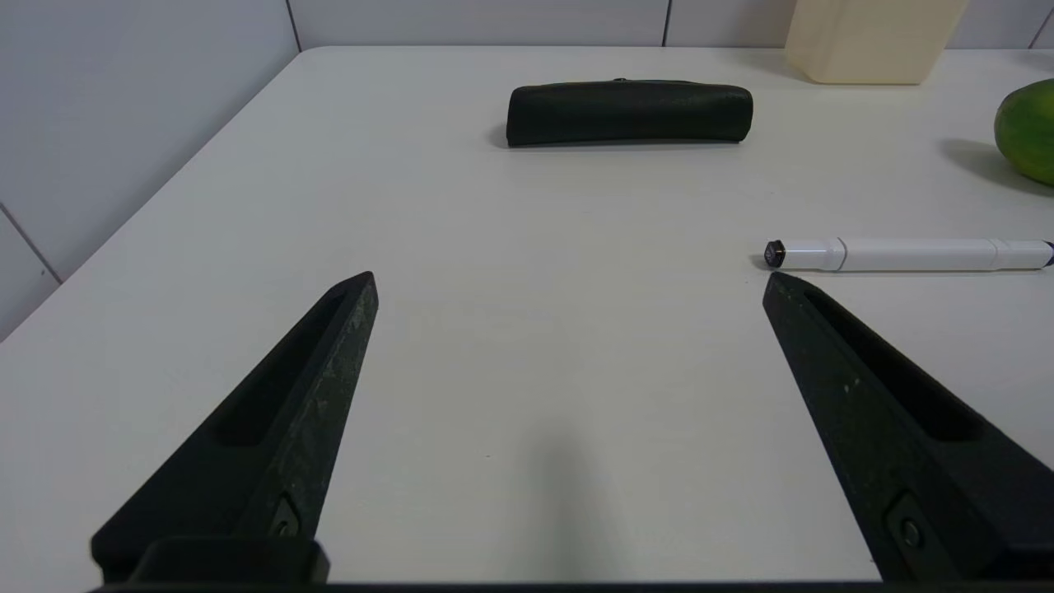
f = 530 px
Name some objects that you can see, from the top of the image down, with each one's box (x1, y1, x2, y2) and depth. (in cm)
1. beige container: [786, 0, 968, 84]; 46.4 cm
2. black pencil case: [506, 79, 753, 147]; 37.3 cm
3. white marker pen: [764, 238, 1054, 272]; 27.2 cm

